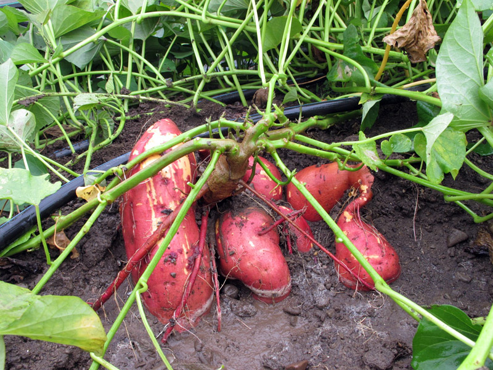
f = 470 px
The photo places the green leaf at column 354, row 55 at a depth of 0.607 metres.
The photo places the red-skinned sweet potato at column 183, row 243 at a depth of 0.544 metres.
The photo places the green vine stem at column 69, row 247 at a depth of 0.463 metres.
The photo places the large green leaf at column 442, row 153 at a depth of 0.491 metres.
The photo places the withered leaf at column 61, row 243 at a depth of 0.554 metres.
The photo places the cluster of sweet potatoes at a depth of 0.569 metres.
The Euclidean distance from the cluster of sweet potatoes at column 241, row 233 to the red-skinned sweet potato at column 183, row 243 measures 0.071 metres.
